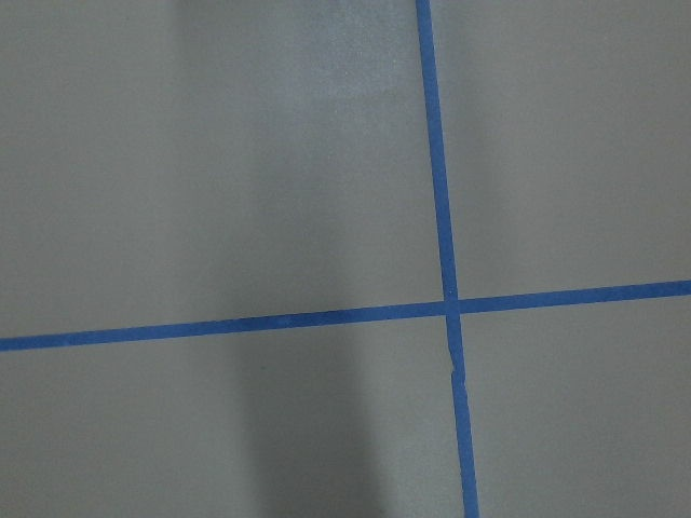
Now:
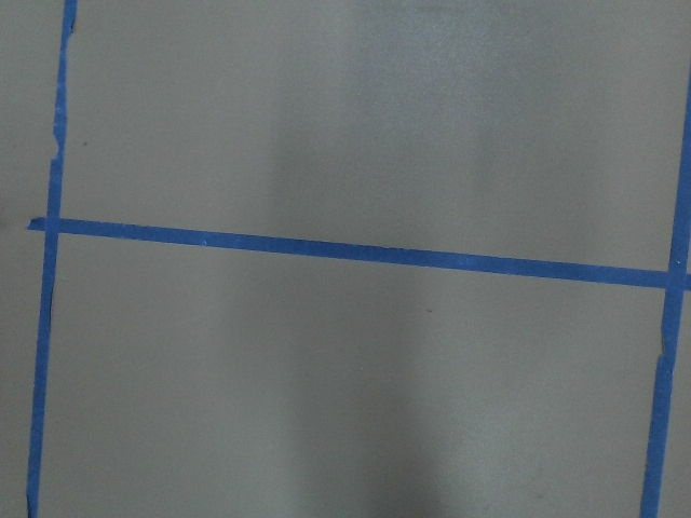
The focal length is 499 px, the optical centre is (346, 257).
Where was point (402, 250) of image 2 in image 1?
[232, 320]
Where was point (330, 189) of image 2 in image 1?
[166, 278]
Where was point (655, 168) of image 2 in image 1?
[419, 220]
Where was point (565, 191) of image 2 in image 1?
[353, 249]
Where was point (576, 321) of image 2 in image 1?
[381, 354]
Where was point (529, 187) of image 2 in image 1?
[324, 250]
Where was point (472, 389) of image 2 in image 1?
[308, 427]
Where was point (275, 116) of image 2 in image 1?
[112, 224]
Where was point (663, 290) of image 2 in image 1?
[444, 317]
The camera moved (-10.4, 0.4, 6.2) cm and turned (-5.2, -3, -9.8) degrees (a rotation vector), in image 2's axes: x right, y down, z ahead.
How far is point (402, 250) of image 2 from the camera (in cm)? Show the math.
In image 1: (232, 320)
Lens distortion: small
Without the rotation = (232, 320) rotated by (5.2, 3, 9.8) degrees = (255, 256)
Disparity in x = 255 - 402 = -147 px
Pixels from centre = 255 - 346 = -91 px
Depth = (focal length * move right - pixels from centre * move ahead) / disparity = (499 * (-10.4) - (-91) * 6.2) / (-147) = (-5189.6 - (-564.2)) / (-147) = -4625.4 / (-147) = 31.5 cm
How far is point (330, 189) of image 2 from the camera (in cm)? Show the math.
In image 1: (166, 278)
Lens distortion: small
Without the rotation = (166, 278) rotated by (5.2, 3, 9.8) degrees = (197, 205)
Disparity in x = 197 - 330 = -133 px
Pixels from centre = 197 - 346 = -149 px
Depth = (focal length * move right - pixels from centre * move ahead) / disparity = (499 * (-10.4) - (-149) * 6.2) / (-133) = (-5189.6 - (-923.8)) / (-133) = -4265.8 / (-133) = 32.1 cm
